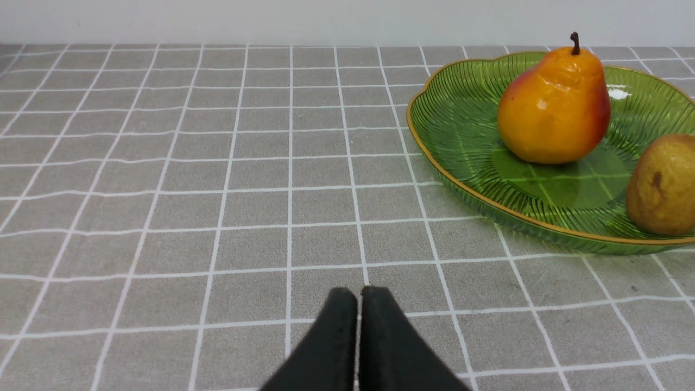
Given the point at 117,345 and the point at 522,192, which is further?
the point at 522,192

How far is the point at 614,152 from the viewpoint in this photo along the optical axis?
0.427 metres

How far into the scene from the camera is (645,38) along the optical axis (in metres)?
0.588

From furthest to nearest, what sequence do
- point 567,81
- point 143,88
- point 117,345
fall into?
point 143,88
point 567,81
point 117,345

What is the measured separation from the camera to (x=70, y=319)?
0.940 feet

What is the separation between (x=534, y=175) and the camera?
0.400 m

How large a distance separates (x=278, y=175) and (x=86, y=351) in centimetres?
18.1

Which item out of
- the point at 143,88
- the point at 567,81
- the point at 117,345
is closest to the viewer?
the point at 117,345

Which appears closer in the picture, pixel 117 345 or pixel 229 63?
pixel 117 345

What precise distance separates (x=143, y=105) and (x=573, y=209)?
38.4 centimetres

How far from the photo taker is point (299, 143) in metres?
0.424

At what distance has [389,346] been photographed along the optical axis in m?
0.086

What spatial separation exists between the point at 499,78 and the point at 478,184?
0.130m

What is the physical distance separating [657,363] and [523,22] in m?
0.413

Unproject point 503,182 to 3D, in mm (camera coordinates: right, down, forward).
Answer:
(123, -16, 393)

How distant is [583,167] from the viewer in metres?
0.410

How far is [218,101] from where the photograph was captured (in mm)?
469

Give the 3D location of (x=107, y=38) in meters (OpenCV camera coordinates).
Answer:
(-0.269, -0.182, 0.549)

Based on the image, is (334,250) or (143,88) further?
(143,88)

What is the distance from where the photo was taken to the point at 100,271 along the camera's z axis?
31.4 centimetres

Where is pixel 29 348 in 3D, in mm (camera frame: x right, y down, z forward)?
(-177, 81, 271)

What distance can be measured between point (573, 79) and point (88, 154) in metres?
0.378

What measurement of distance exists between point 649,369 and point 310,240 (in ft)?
0.710
